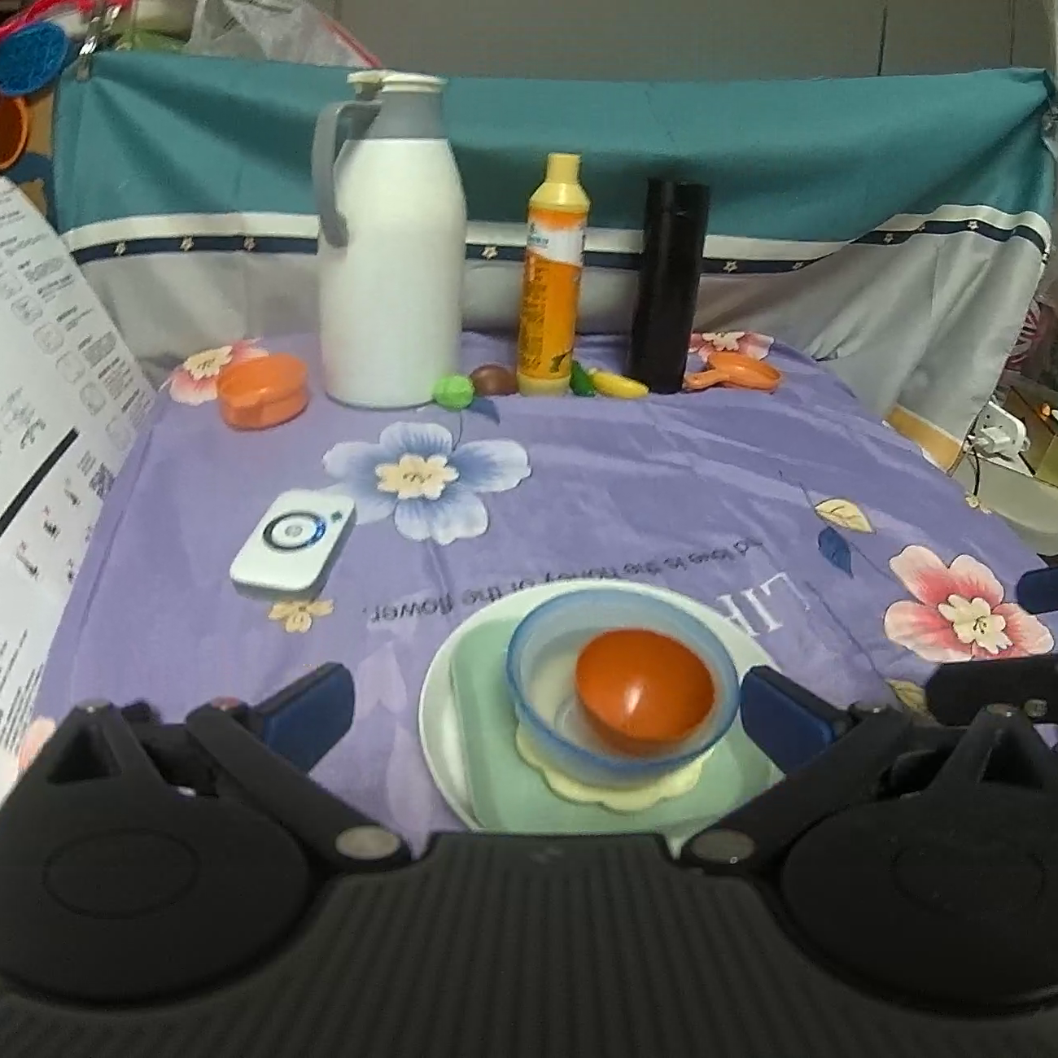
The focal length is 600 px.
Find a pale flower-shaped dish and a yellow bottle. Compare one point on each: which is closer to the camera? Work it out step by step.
Pale flower-shaped dish: pixel (604, 794), depth ≈ 24.2 cm
Yellow bottle: pixel (551, 276), depth ≈ 52.1 cm
Depths: 24.2 < 52.1
Closer to the camera: pale flower-shaped dish
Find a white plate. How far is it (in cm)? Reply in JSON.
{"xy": [440, 708], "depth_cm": 27.4}
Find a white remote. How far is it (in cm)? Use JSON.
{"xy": [293, 540], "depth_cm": 36.5}
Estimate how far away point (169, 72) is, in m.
0.44
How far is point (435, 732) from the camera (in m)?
0.26
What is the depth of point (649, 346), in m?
0.61
